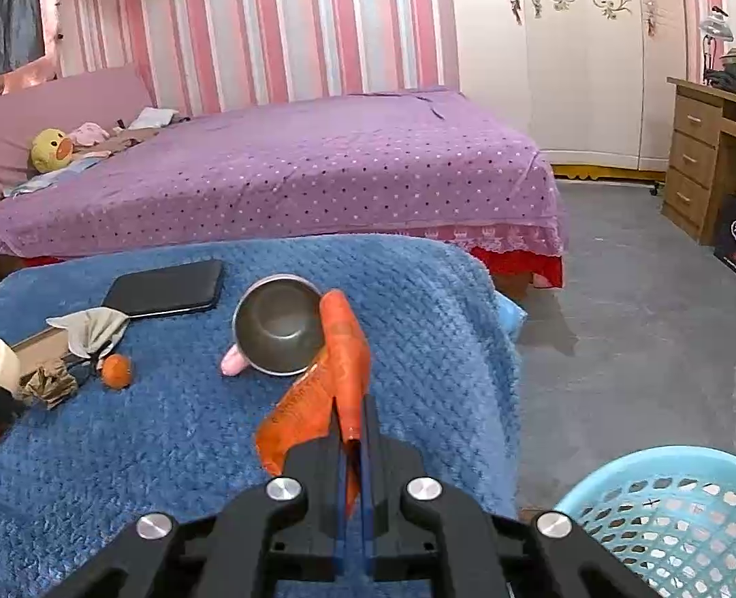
What distance is the surface at <16, 317> from the camera at? (Unit: cm)
Roughly 44.1 cm

does the surface at <94, 499> sit further than 57 cm away from the lens
Answer yes or no.
No

Please report the distance between the lens and the surface at <78, 238>. (Unit: cm)
Roughly 109.6 cm

Report the depth value at the surface at <325, 1>. (Unit: cm)
Roughly 229.2 cm

Can you tell how far the surface at <18, 246> is from the camera? (Unit: cm)
Roughly 111.6 cm

Tell me the distance between the camera and the surface at <410, 20>. (Unit: cm)
Roughly 234.9 cm

the depth at the surface at <398, 204>? (Unit: cm)
Roughly 101.6 cm

